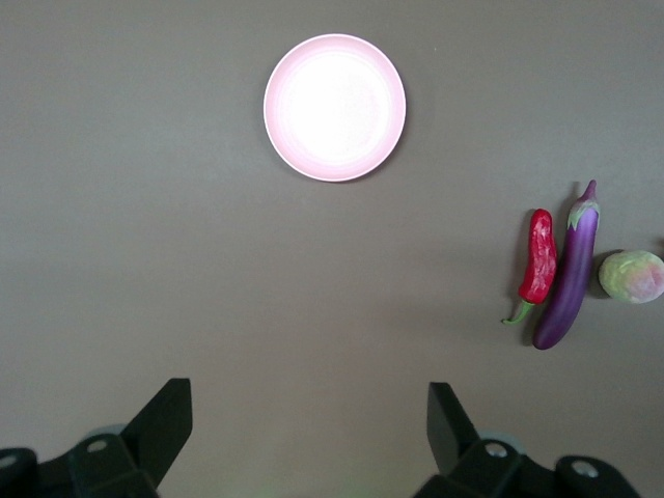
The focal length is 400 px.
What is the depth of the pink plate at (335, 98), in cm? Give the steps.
Real span: about 19.7 cm
Edges: (334, 34), (334, 181)
Apparent span = 181 - 34 = 147 px
Distance from the camera = focal length * real span / apparent span = 400 * 19.7 / 147 = 53.6 cm
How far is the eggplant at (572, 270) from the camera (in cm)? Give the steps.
Real span: about 22.9 cm
Edges: (550, 347), (595, 192)
Apparent span = sqrt((595 - 550)^2 + (347 - 192)^2) = 161 px
Distance from the camera = focal length * real span / apparent span = 400 * 22.9 / 161 = 56.9 cm
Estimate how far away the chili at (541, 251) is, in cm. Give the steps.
Real span: about 15.4 cm
Edges: (523, 318), (551, 216)
Apparent span = sqrt((551 - 523)^2 + (318 - 216)^2) = 106 px
Distance from the camera = focal length * real span / apparent span = 400 * 15.4 / 106 = 58.1 cm
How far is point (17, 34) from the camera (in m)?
0.591
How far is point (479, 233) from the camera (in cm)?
59.7
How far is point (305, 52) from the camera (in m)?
0.555
